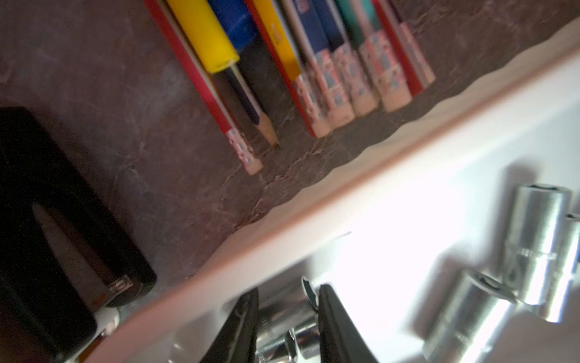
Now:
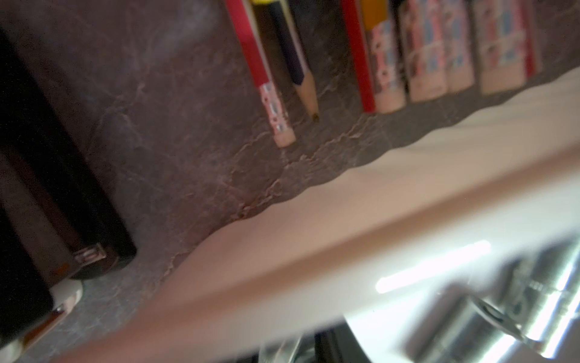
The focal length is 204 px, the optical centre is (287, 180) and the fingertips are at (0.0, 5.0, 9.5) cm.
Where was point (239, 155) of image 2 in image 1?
[226, 185]
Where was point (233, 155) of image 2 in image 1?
[221, 186]
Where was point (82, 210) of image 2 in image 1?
[111, 250]
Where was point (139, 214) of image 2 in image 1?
[154, 246]
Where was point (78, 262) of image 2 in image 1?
[112, 292]
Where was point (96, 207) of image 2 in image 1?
[120, 245]
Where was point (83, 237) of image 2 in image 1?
[113, 272]
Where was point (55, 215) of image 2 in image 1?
[91, 257]
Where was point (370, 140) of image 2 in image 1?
[331, 153]
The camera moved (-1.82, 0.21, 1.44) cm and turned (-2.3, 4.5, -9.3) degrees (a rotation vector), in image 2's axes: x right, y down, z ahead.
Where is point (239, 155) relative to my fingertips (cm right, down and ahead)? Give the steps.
Match in image 1: (226, 185)
Lens distortion: small
Corrected for the turn = (226, 185) rotated by (2.3, -4.5, 9.3) degrees = (209, 165)
Disparity in x = 209 - 239 = -30 px
Pixels from centre = 209 - 287 = -78 px
Depth = (focal length · move right - pixels from centre · move ahead) / disparity = (204 · (-1.82) - (-78) · 1.44) / (-30) = (-371.28 - (-112.32)) / (-30) = -258.96 / (-30) = 8.6 cm
Right of the camera = (x - centre x) · depth / focal length = (239 - 287) · 8.6 / 204 = -2.0 cm
Down from the camera = (y - centre y) · depth / focal length = (155 - 180) · 8.6 / 204 = -1.1 cm
Offset = (right, down, depth) - fingertips = (-2.0, -1.1, 8.6) - (0.0, 5.0, 9.5) = (-2.0, -6.1, -0.9) cm
Between the fingers? no
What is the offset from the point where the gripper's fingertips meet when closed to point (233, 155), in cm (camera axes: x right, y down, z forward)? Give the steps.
Match in image 1: (221, 186)
Lens distortion: small
Corrected for the turn = (221, 186) rotated by (2.3, -4.5, 9.3) degrees = (203, 166)
Disparity in x = 203 - 233 = -30 px
Pixels from centre = 203 - 287 = -84 px
Depth = (focal length · move right - pixels from centre · move ahead) / disparity = (204 · (-1.82) - (-84) · 1.44) / (-30) = (-371.28 - (-120.96)) / (-30) = -250.32 / (-30) = 8.3 cm
Right of the camera = (x - centre x) · depth / focal length = (233 - 287) · 8.3 / 204 = -2.2 cm
Down from the camera = (y - centre y) · depth / focal length = (155 - 180) · 8.3 / 204 = -1.0 cm
Offset = (right, down, depth) - fingertips = (-2.2, -1.0, 8.3) - (0.0, 5.0, 9.5) = (-2.2, -6.0, -1.2) cm
Between the fingers? no
